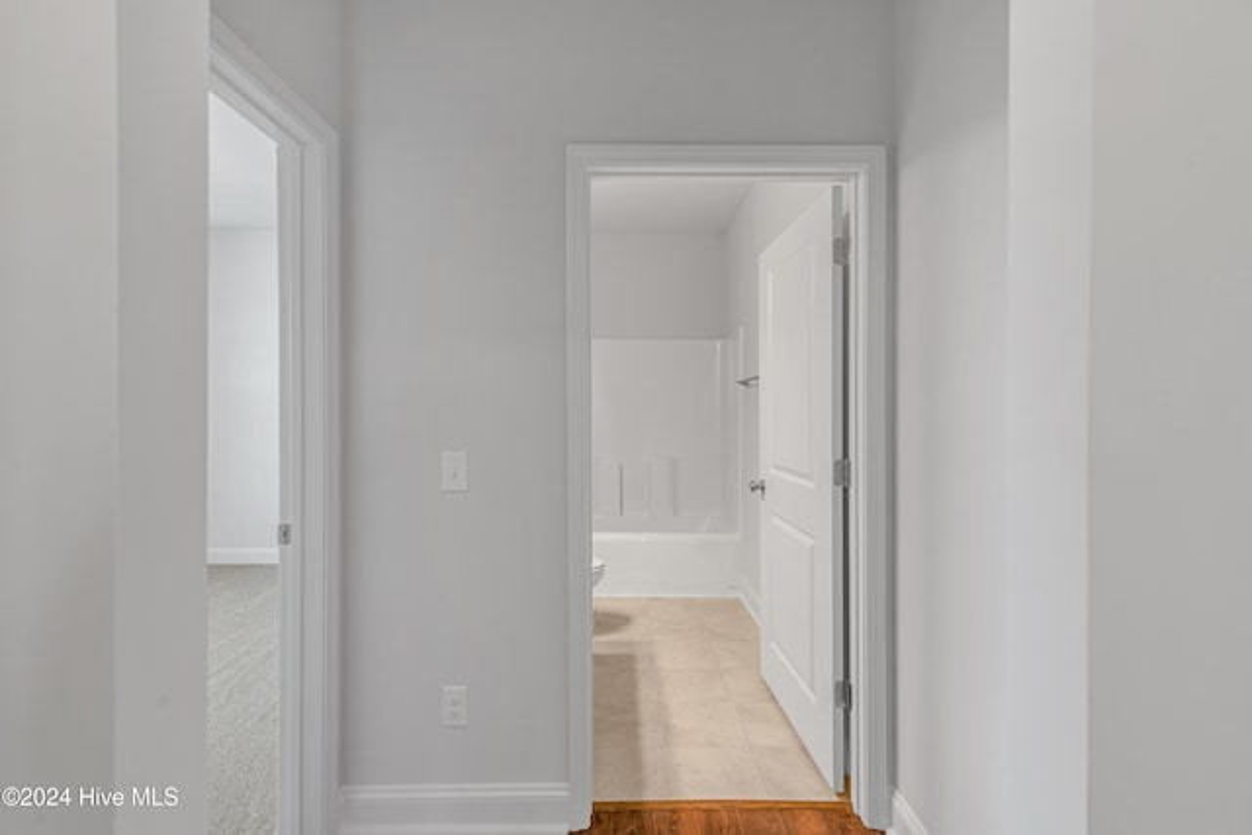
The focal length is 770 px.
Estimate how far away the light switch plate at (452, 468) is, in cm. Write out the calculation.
Edge pixels: (454, 450), (454, 492)
Real size ≈ 12.7 cm
Size in pixels = 492 - 450 = 42 px
Depth = focal length · real size / size in pixels = 770 · 12.7 / 42 = 232.8 cm
